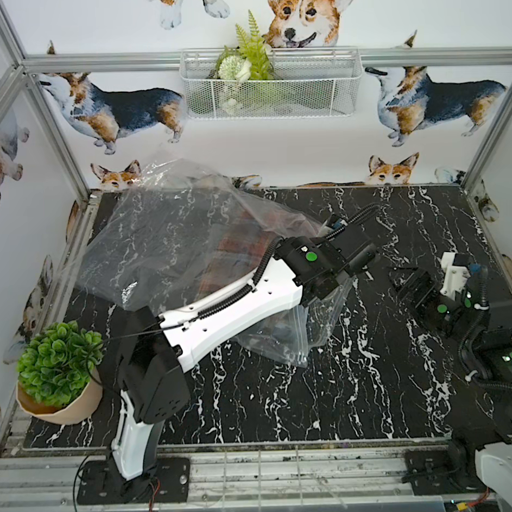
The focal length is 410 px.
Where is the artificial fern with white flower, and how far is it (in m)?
(241, 72), 0.828 m
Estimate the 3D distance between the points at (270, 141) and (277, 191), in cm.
16.7
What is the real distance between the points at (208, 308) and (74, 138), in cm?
84.0
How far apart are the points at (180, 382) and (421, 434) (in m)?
0.58
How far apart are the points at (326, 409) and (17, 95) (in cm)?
94.7
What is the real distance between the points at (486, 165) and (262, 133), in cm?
66.5
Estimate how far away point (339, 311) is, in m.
0.97
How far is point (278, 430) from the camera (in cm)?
81.1
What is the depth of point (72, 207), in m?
1.22
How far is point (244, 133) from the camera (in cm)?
113.0
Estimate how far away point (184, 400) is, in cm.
50.9
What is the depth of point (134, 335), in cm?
47.9
